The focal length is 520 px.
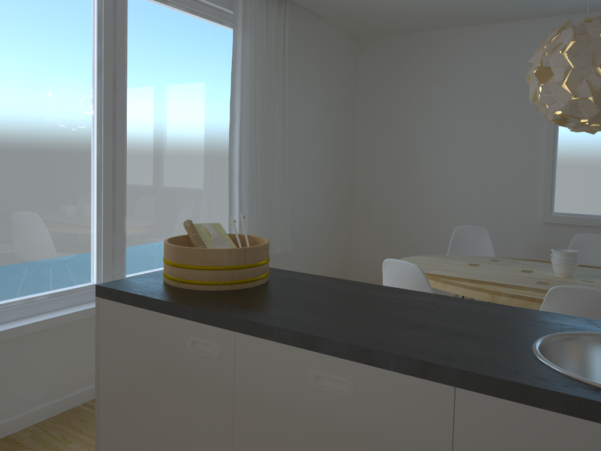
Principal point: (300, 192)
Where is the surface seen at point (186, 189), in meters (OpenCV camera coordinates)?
(-0.79, -0.02, 3.64)

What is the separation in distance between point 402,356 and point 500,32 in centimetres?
437

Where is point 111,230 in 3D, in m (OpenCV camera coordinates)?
(-1.12, 0.22, 3.08)

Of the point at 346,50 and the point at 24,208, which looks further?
the point at 346,50

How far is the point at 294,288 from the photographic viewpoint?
1.75 metres

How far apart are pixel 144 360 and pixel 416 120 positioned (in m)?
4.18

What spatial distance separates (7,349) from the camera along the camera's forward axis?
2.53 m

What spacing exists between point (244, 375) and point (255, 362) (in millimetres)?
57

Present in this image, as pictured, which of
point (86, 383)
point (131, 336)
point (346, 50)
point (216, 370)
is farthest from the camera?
point (346, 50)

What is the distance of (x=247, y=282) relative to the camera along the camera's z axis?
1.74 m

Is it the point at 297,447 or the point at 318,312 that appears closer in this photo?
the point at 297,447

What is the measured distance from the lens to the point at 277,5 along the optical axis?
4.23 m

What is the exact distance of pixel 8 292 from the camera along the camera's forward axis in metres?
2.61

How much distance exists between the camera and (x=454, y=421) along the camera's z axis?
110 centimetres

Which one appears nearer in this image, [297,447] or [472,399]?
[472,399]

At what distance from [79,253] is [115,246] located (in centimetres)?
22

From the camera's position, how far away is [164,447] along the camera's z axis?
5.20ft

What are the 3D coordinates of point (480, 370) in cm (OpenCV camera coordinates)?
(38, 37, 109)

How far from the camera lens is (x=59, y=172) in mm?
2815

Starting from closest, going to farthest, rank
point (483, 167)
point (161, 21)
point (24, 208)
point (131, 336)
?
point (131, 336) < point (24, 208) < point (161, 21) < point (483, 167)

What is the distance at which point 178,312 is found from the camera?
1.53m

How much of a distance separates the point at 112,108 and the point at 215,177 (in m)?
1.03

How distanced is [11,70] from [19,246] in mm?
883
